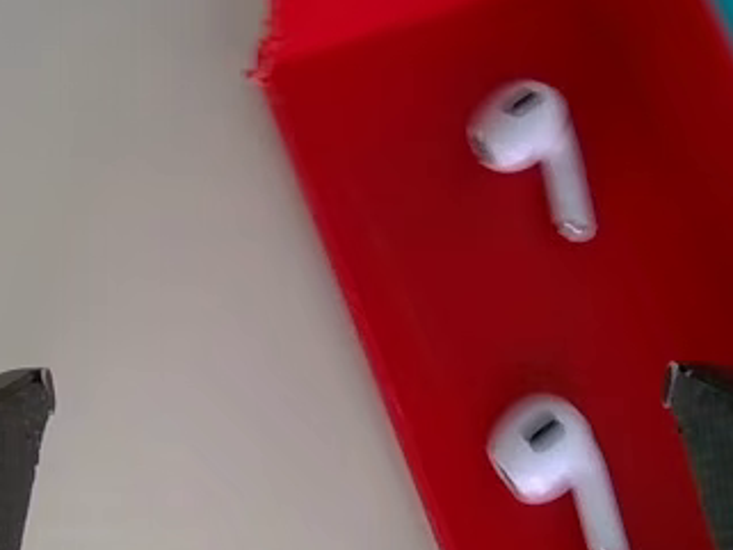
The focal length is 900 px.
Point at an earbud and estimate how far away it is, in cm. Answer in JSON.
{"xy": [521, 131], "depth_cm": 24.6}
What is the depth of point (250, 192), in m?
0.251
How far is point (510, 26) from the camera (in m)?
0.268
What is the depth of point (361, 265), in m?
0.248
